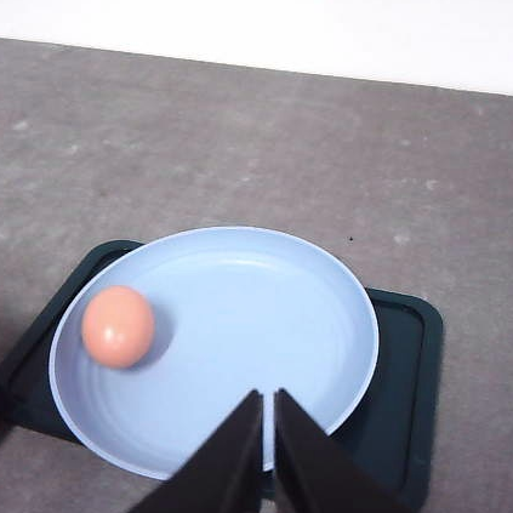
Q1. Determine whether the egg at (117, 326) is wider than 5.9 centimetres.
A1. Nope

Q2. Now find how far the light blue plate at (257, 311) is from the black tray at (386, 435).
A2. My estimate is 11.7 centimetres.

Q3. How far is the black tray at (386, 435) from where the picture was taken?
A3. 31.4 centimetres, roughly.

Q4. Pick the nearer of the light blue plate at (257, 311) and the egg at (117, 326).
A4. The egg is in front.

